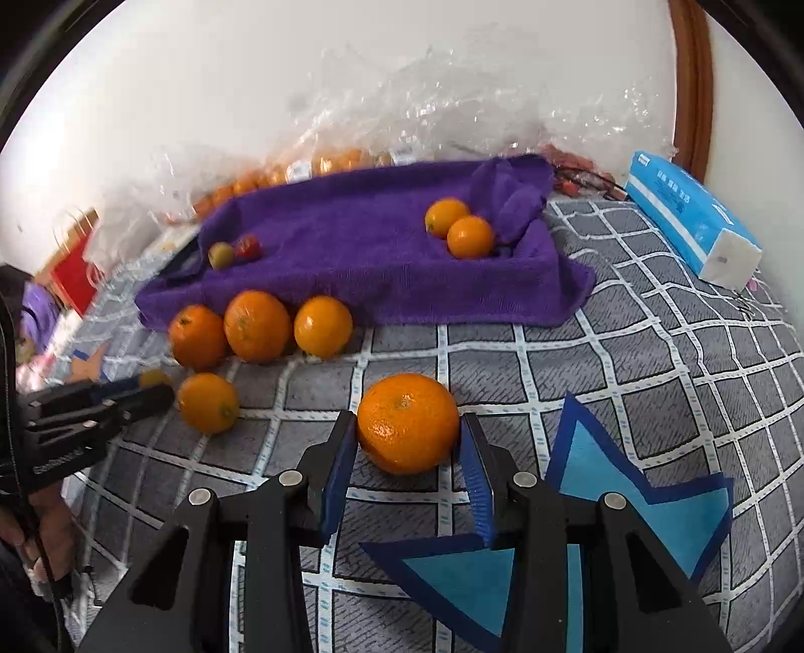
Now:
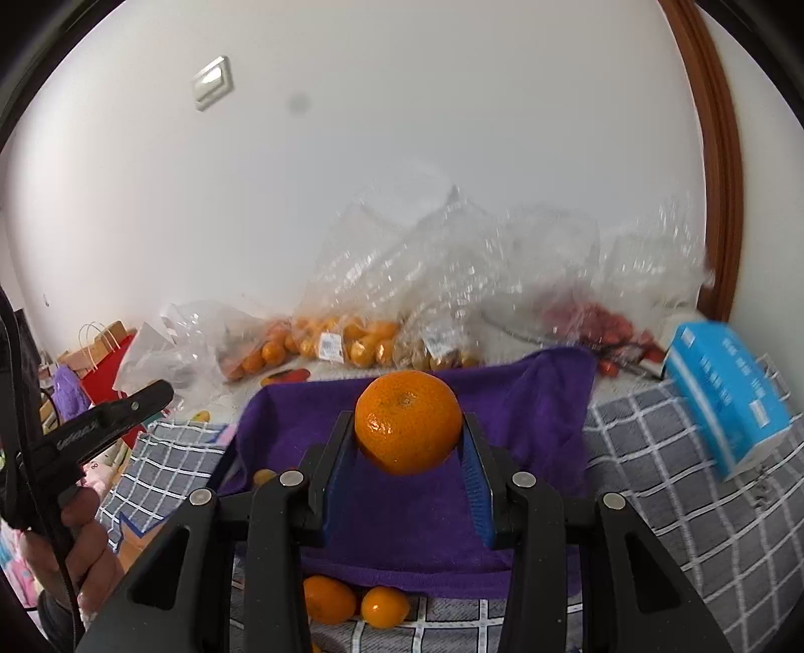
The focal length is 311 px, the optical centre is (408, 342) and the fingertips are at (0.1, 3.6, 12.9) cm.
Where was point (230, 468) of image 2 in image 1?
[189, 257]
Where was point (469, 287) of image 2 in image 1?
[435, 104]
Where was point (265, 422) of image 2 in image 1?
[229, 224]
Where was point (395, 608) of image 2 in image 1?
[335, 323]
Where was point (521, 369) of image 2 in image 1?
[480, 163]
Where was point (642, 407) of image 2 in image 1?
[602, 208]
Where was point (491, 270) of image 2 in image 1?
[456, 93]
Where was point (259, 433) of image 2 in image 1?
[221, 231]
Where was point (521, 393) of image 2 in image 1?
[481, 180]
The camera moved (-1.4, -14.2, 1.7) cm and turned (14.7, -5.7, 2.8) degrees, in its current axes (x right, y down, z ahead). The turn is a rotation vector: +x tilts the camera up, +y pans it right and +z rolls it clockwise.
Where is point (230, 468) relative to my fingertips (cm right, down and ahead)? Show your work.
In image 1: (189, 257)
Lens distortion: too large to triangulate
Estimated depth ≈ 27.7 cm
Right of the camera ≈ -19.4 cm
Down from the camera ≈ 13.7 cm
From the fingertips = (right, down, depth) - fingertips = (-19.4, 13.7, 27.7) - (0.1, 3.6, 12.9) = (-19.5, 10.1, 14.8) cm
Between the fingers? no
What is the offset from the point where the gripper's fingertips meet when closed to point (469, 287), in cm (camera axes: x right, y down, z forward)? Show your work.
In image 1: (435, 104)
Lens distortion: too large to triangulate
Estimated depth ≈ 33.1 cm
Right of the camera ≈ 6.6 cm
Down from the camera ≈ -6.0 cm
From the fingertips = (right, down, depth) - fingertips = (6.6, -6.0, 33.1) - (0.1, 3.6, 12.9) = (6.5, -9.6, 20.2) cm
Between the fingers? no
